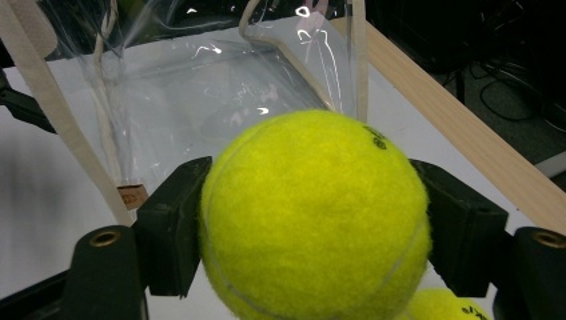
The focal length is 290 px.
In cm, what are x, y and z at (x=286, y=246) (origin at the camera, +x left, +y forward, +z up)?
(-0.1, 6.4, -1.9)

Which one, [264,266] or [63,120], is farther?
[63,120]

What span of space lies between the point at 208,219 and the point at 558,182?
152.2 centimetres

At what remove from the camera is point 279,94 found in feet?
1.198

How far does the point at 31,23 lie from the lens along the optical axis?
4.95 inches

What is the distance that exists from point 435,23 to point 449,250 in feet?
5.296

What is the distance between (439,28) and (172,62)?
1426 mm

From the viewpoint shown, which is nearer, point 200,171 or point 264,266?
point 264,266

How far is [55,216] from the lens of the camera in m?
0.251

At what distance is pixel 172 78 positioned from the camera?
1.198ft

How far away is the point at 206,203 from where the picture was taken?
0.077m

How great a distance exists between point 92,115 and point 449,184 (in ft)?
1.155

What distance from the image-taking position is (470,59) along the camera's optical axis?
1463 millimetres

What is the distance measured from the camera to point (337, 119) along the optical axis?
0.269 feet

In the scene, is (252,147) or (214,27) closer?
(252,147)

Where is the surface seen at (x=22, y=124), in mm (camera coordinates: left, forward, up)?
(274, 303, 37)

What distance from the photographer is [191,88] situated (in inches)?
14.09

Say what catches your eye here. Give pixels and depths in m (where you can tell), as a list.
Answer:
- small brown tag (131, 196): 0.217 m
- yellow tennis ball (314, 214): 0.065 m
- clear plastic bag (220, 86)
